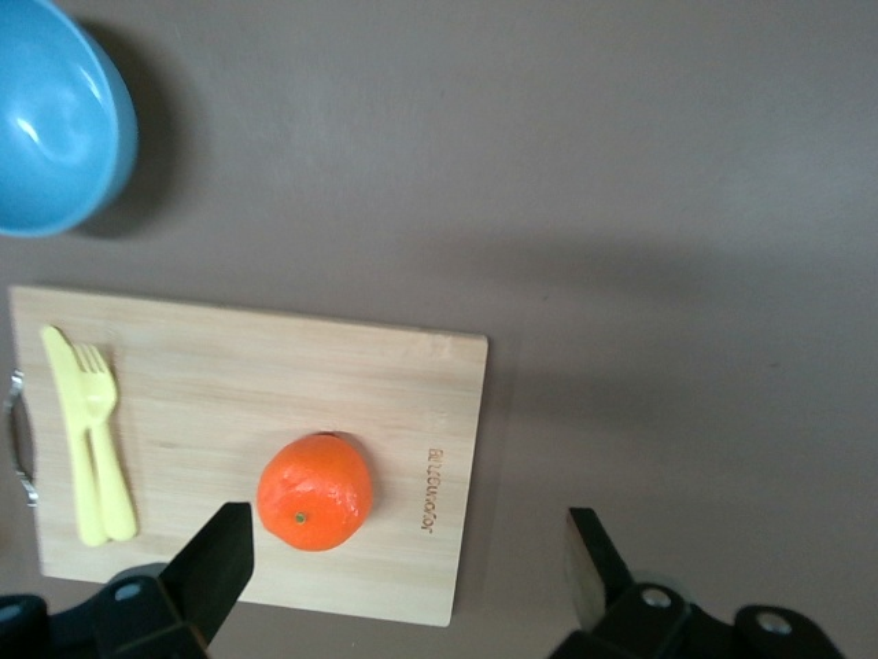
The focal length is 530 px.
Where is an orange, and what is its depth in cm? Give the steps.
Pixel: (316, 486)
Edges: (275, 533), (357, 451)
Size in the image = sqrt((357 - 275)**2 + (533 - 451)**2) = 116 px
True size ~ 7.3 cm
Depth = focal length * true size / size in the image = 530 * 7.3 / 116 = 33.4 cm
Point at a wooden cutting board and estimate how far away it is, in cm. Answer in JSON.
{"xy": [221, 385], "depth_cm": 37.6}
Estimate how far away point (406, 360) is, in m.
0.36
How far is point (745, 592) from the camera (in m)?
0.42
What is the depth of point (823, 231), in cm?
34.7
